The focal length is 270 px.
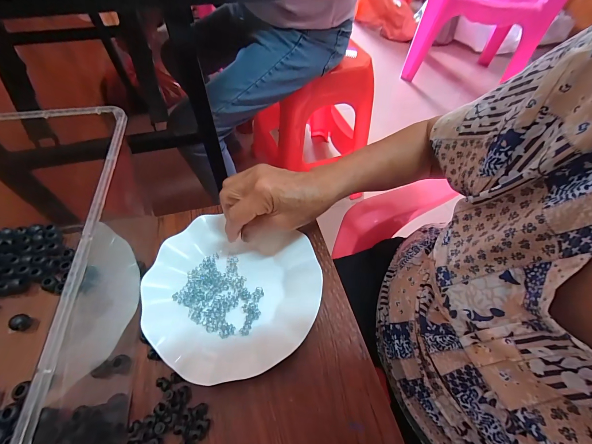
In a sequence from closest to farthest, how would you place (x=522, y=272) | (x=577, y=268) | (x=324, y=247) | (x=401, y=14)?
(x=577, y=268)
(x=522, y=272)
(x=324, y=247)
(x=401, y=14)

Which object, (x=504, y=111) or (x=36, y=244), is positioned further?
(x=36, y=244)

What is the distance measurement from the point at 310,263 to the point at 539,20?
1.880 m

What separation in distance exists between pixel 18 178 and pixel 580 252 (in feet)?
2.550

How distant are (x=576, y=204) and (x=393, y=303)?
219 millimetres

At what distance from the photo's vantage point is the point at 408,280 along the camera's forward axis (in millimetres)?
349

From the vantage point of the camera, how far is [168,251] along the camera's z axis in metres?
0.314

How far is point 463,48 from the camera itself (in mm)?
1887

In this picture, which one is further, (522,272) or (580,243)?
(522,272)

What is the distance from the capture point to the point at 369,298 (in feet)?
1.537

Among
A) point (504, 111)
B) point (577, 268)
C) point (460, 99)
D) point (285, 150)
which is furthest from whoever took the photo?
point (460, 99)

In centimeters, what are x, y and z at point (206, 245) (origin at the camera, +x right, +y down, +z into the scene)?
(-10.7, 2.8, 32.9)

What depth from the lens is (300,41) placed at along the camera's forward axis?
592 millimetres

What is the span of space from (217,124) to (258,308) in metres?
0.495

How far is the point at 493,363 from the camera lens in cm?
22.4

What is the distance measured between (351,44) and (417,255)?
66.6cm

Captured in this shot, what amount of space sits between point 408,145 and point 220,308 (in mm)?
291

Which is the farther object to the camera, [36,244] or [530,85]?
[36,244]

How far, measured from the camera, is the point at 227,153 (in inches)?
29.00

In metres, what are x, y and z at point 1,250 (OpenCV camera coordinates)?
(-0.345, 0.033, 0.319)

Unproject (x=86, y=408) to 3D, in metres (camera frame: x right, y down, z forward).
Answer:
(-0.181, 0.160, 0.235)

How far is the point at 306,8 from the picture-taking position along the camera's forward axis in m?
0.556

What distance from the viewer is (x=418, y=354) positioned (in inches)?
11.79
